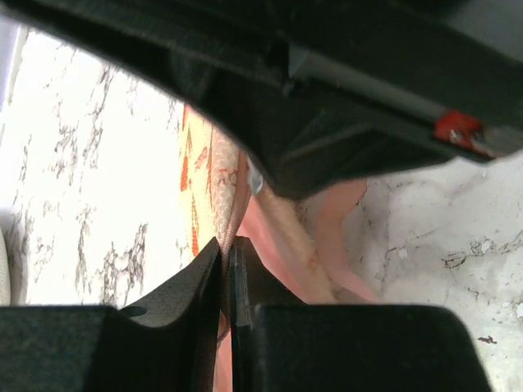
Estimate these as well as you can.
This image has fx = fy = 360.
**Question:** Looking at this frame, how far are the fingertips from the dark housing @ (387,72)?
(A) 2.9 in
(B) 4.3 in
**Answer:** B

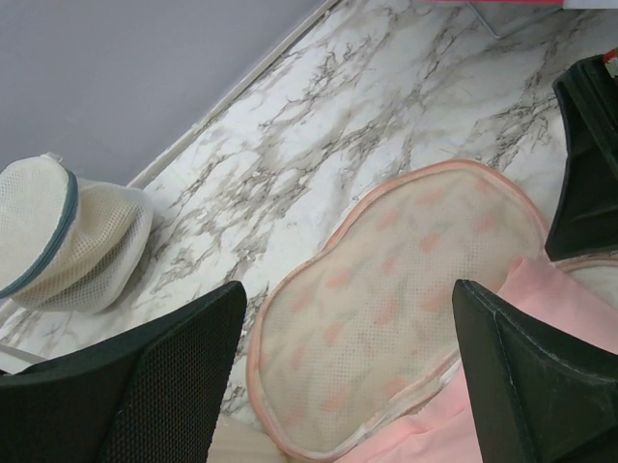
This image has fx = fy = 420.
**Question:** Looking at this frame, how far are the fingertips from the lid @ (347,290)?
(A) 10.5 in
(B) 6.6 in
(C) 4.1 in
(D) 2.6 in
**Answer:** A

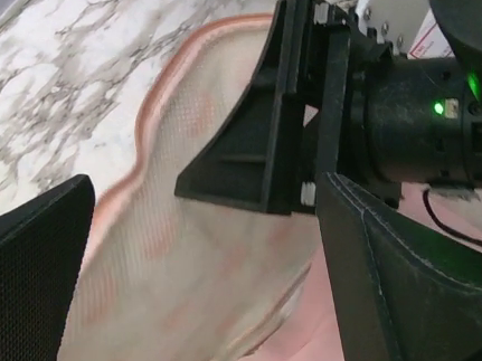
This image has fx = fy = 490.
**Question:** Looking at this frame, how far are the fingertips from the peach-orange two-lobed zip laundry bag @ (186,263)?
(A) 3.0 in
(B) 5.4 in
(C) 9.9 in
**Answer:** C

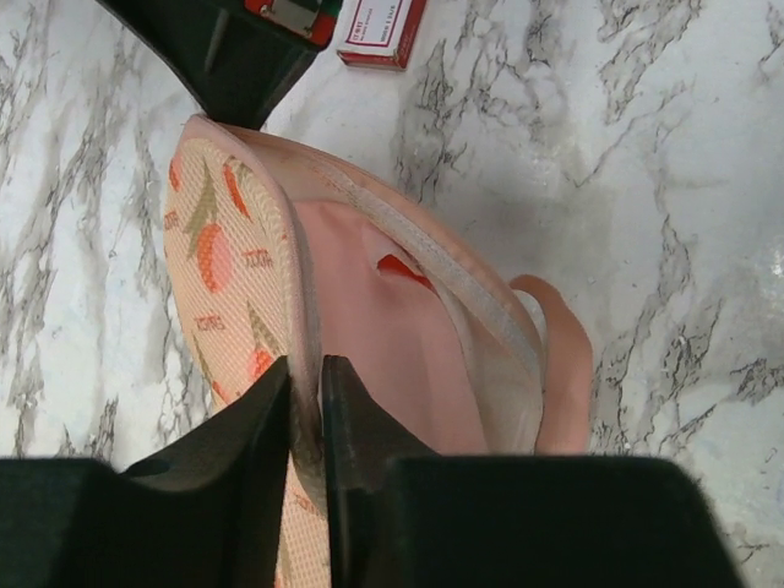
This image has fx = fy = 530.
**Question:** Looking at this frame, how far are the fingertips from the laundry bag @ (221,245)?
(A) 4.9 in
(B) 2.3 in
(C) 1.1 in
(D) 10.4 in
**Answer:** B

